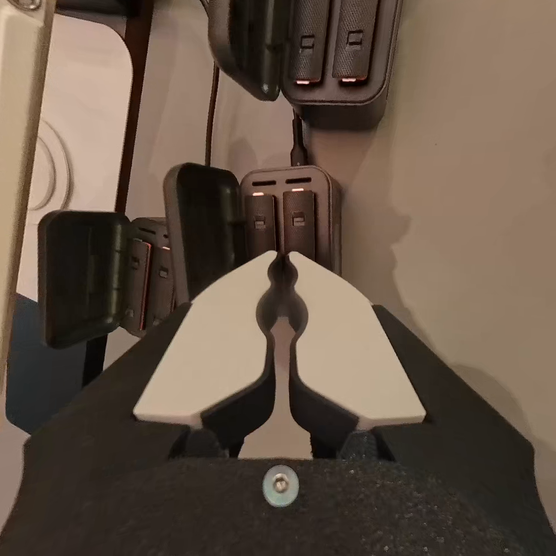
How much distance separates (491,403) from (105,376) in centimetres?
21.2

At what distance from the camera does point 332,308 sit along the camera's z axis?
9.3 centimetres

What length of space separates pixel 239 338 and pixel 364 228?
0.132m

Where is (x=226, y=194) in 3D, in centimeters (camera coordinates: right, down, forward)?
(-2.7, -4.4, 16.0)

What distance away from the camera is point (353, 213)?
0.187 m

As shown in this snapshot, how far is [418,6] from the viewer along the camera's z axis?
0.513 ft

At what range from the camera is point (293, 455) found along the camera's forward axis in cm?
23.5

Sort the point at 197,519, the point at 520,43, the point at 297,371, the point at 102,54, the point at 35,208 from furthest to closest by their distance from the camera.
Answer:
1. the point at 35,208
2. the point at 102,54
3. the point at 520,43
4. the point at 297,371
5. the point at 197,519

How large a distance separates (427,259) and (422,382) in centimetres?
12.8

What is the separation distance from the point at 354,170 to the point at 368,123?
2.8 cm

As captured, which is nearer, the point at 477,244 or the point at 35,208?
the point at 477,244

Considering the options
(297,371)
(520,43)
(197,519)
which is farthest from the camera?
(520,43)

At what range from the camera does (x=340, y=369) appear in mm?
74

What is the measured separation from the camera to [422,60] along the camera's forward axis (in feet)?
0.527

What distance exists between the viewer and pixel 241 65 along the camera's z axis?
0.392ft

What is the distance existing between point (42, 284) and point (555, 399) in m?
0.287

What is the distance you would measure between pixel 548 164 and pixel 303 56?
0.447 feet

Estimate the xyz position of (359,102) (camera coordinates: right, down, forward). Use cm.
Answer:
(3.6, -7.6, 13.0)

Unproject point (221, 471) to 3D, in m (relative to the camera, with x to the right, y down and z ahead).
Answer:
(-0.009, 0.032, 0.051)

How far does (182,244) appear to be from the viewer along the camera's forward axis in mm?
125

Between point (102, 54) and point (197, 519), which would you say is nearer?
point (197, 519)

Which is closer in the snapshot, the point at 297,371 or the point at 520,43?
the point at 297,371

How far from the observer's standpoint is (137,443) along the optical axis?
0.059 metres
